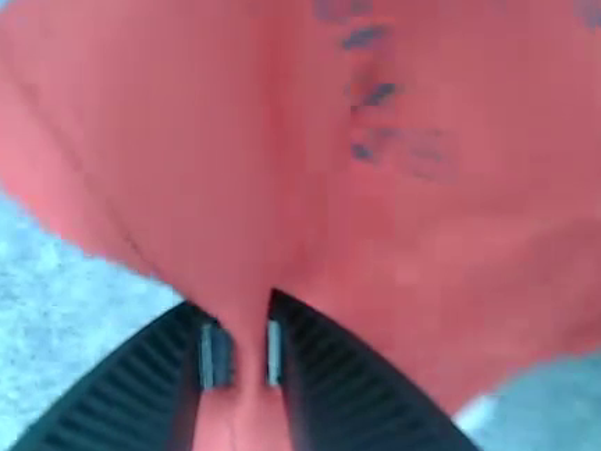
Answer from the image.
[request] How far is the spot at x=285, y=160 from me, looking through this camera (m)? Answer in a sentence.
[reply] The spot at x=285, y=160 lies at roughly 0.15 metres from the camera.
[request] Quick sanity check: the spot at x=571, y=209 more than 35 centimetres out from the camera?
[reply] No.
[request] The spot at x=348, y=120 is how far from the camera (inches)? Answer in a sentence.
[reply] The distance from the camera to the spot at x=348, y=120 is 6 inches.
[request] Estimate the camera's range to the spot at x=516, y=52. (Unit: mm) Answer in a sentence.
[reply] The z-distance from the camera to the spot at x=516, y=52 is 138 millimetres.
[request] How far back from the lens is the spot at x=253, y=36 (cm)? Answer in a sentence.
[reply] Looking through the camera, the spot at x=253, y=36 is about 13 centimetres away.
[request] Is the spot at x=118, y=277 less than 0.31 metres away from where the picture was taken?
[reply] Yes.
